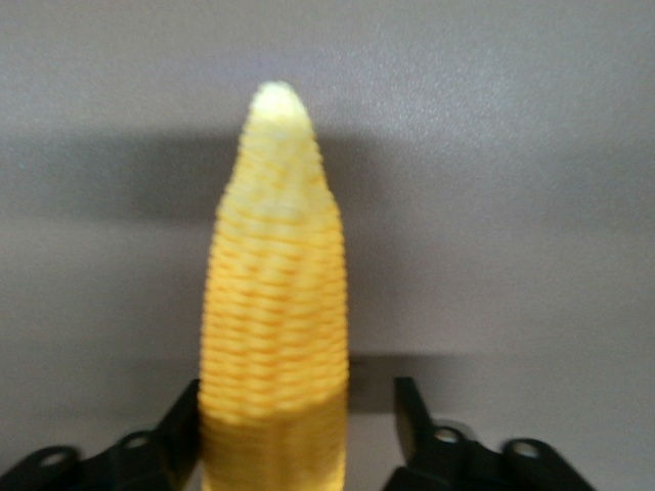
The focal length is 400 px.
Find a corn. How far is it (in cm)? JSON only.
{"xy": [273, 357], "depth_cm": 11.7}
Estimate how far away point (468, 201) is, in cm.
13.3
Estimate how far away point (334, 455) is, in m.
0.133
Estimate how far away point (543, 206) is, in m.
0.133
